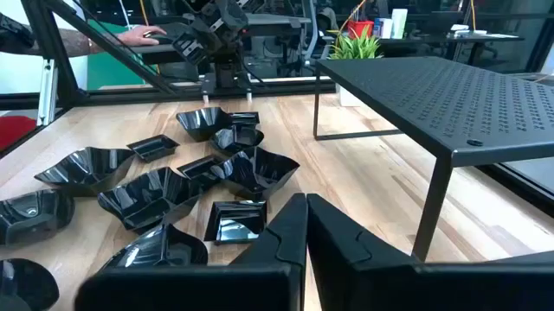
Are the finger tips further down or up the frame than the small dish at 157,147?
down
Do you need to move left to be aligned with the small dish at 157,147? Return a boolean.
true
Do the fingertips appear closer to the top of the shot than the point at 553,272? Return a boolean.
true
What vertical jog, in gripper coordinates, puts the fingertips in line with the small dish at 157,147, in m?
down: 0.090 meters
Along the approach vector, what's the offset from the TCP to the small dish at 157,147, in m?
0.337 meters
